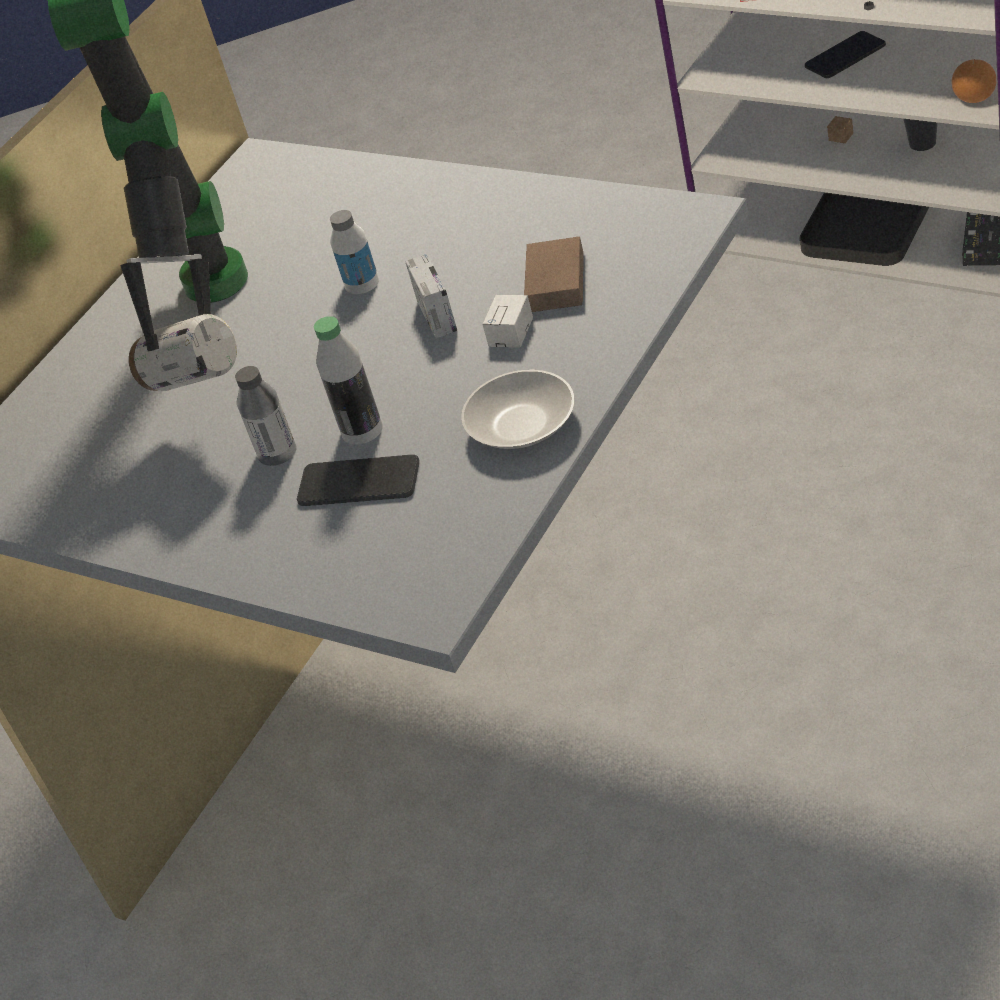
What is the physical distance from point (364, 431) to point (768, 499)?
4.196 ft

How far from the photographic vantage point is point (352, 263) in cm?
262.1

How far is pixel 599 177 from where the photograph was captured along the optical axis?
4.357 meters

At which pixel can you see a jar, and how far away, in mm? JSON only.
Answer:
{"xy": [184, 354], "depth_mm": 2365}

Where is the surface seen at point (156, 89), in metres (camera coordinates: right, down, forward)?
(-0.496, -0.592, 2.819)

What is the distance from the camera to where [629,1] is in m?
4.887

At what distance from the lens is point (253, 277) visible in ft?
8.981

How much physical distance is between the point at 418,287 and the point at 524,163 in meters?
2.007

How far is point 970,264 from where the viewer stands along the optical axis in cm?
385.0

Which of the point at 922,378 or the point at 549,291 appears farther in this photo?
the point at 922,378

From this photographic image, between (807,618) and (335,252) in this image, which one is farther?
(807,618)

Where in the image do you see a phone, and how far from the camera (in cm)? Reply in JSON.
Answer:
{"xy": [358, 480], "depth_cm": 236.5}

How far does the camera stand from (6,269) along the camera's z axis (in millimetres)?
2619

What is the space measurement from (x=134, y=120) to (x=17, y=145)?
279mm

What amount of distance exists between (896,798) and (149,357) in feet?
4.413

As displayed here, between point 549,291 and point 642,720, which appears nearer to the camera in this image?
point 549,291

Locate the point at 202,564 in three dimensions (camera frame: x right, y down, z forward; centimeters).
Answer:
(-35.4, 7.7, 232.7)

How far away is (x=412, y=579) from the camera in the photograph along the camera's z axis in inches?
87.94

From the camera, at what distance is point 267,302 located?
105.78 inches
